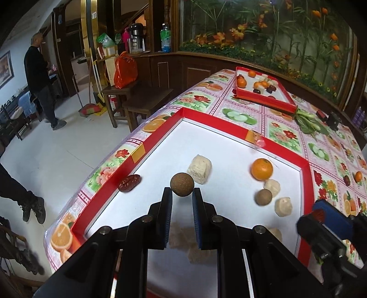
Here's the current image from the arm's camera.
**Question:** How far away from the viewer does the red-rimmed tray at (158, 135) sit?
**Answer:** Estimated at 21.3 centimeters.

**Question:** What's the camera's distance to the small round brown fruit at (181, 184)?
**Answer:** Estimated at 11.8 centimeters.

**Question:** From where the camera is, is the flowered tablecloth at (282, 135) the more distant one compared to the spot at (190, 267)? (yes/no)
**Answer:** yes

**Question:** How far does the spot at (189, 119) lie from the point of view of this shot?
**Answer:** Approximately 26.2 centimeters.

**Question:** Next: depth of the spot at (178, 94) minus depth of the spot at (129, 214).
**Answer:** 125.9 centimeters more distance.

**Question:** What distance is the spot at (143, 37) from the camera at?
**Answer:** Somewhere near 112.2 centimeters.

